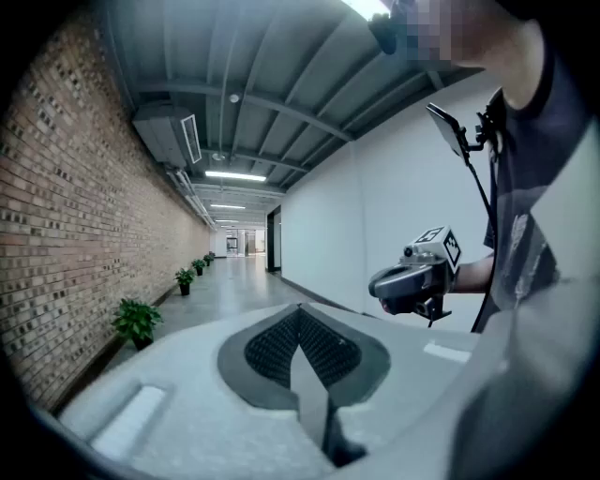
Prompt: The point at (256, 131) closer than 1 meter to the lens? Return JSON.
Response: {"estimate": false}

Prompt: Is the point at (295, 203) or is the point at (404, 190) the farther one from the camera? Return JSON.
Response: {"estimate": "point at (295, 203)"}

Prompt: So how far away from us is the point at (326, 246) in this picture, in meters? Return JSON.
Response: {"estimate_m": 2.79}

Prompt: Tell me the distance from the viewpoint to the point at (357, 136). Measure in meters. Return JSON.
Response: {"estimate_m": 2.16}

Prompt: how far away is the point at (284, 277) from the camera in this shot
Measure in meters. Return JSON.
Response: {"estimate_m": 4.19}

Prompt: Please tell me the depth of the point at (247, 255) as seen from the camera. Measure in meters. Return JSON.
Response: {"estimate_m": 4.96}

